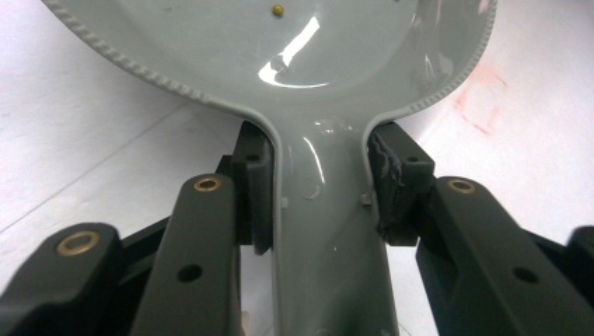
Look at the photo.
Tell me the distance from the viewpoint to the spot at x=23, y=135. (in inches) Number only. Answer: 4.5
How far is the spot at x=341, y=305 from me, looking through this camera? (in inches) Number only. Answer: 3.1
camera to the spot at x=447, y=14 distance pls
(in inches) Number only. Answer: 5.0
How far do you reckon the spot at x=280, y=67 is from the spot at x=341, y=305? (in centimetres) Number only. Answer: 8.5
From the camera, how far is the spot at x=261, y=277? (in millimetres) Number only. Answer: 122
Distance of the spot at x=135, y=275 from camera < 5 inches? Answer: yes
